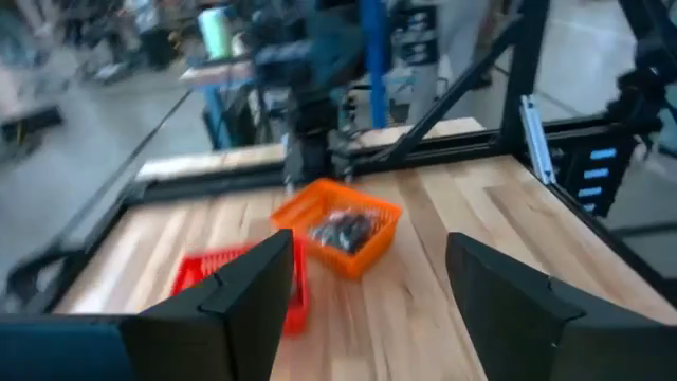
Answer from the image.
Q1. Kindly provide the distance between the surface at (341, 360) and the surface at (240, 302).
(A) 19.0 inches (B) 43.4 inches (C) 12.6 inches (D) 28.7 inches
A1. (C) 12.6 inches

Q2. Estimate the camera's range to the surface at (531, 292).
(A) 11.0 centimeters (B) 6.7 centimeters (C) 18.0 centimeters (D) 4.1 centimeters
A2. (B) 6.7 centimeters

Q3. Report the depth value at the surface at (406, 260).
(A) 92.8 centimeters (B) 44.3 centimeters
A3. (B) 44.3 centimeters

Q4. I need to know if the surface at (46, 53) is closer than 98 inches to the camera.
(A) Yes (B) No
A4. (B) No

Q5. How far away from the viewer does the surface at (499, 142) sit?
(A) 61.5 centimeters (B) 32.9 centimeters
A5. (A) 61.5 centimeters

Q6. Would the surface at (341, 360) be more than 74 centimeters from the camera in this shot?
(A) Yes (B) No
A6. (B) No

